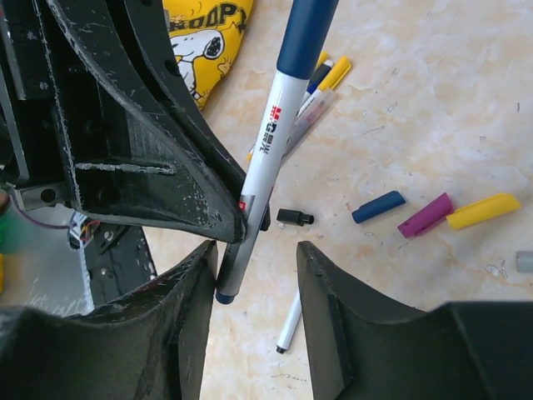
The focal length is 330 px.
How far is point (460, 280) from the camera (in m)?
0.217
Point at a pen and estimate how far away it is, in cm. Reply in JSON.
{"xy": [311, 16], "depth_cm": 8.1}
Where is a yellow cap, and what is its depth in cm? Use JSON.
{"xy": [502, 203], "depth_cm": 20.9}
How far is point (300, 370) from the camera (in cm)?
25.8
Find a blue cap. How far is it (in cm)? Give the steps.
Pixel: (393, 199)
Edge pixels: (353, 217), (401, 195)
Span in the image = √((401 − 353)² + (217 − 195)²) = 53 px
Actual span ≈ 4.0 cm
Distance from the camera = focal length × actual span ÷ span in the image = 330 × 4.0 ÷ 53 = 24.9 cm
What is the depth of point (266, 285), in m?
0.302
